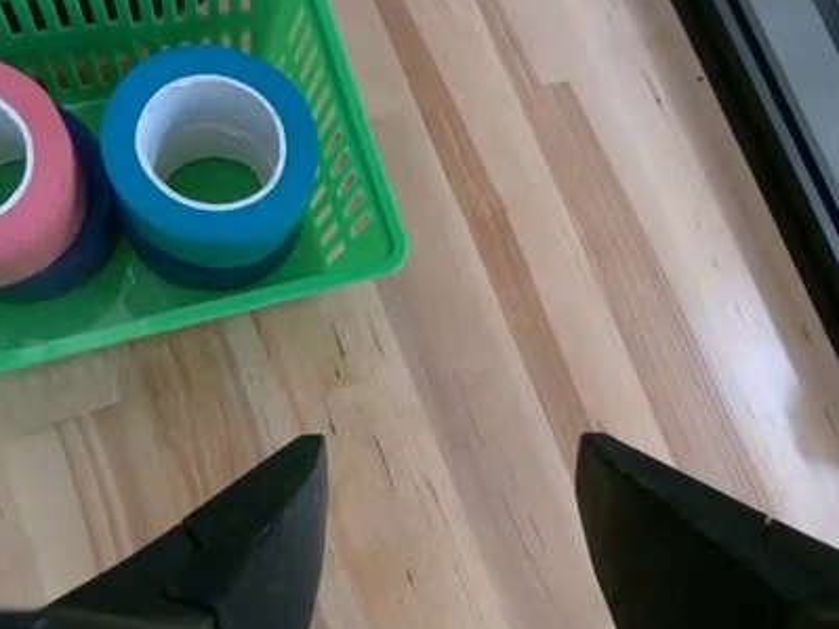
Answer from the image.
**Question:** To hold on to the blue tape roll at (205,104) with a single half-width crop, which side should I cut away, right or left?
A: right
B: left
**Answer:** A

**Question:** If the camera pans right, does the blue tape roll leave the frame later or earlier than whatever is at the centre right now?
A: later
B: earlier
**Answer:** B

